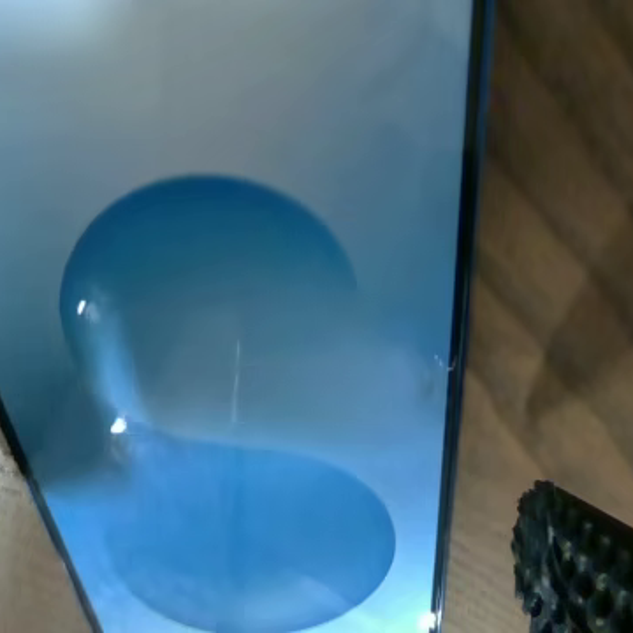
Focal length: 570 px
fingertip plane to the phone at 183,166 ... 0.006 meters
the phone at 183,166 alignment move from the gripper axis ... left: 0.008 meters, then up: 0.057 meters
